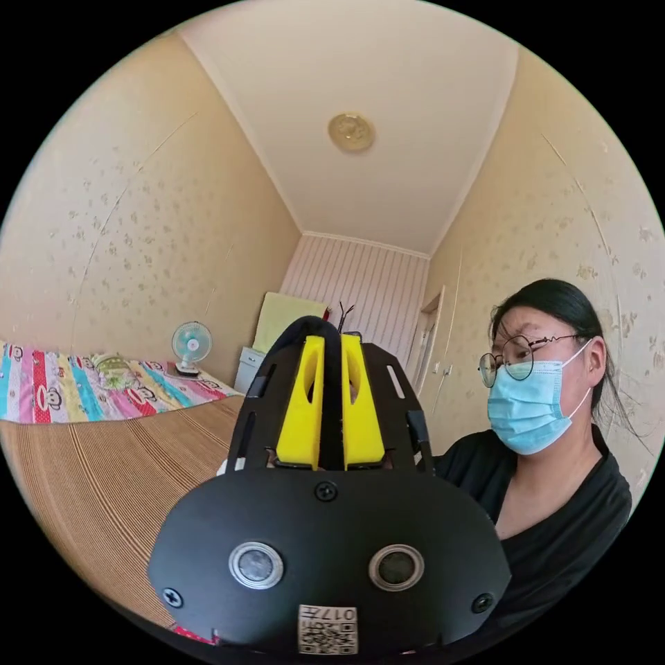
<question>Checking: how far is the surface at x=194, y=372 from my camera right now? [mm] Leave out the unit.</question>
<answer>1609</answer>
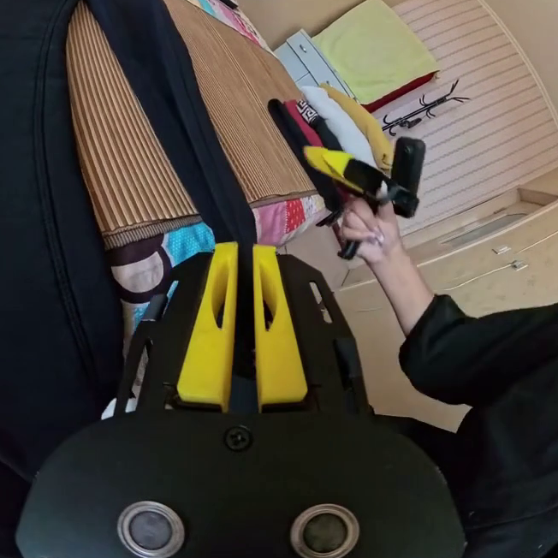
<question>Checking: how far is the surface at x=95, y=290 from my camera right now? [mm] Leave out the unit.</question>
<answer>151</answer>
